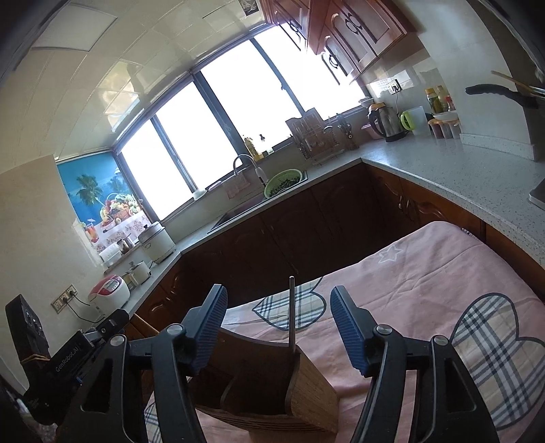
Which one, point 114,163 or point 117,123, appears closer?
point 117,123

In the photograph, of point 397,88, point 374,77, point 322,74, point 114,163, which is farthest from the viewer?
point 114,163

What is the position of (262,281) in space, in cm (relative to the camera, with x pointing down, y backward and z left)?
(36.0, -154.1, 10.9)

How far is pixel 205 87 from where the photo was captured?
1.61m

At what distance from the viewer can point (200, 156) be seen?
1951 mm

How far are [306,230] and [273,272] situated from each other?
400mm

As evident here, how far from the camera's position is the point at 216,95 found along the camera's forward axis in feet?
5.45

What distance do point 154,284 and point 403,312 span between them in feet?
4.37

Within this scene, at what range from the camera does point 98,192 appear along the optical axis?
1.55 m

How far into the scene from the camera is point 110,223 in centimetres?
162.0

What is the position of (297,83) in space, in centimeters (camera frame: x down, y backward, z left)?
(-137.7, -155.9, -19.1)

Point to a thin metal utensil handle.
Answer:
(292, 310)

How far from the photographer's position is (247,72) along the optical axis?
5.068ft

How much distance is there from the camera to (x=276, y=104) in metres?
1.67

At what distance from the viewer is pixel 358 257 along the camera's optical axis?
54.07 inches

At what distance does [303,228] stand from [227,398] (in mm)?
1210

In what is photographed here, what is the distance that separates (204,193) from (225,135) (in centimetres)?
59.5

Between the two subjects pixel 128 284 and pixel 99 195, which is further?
pixel 99 195
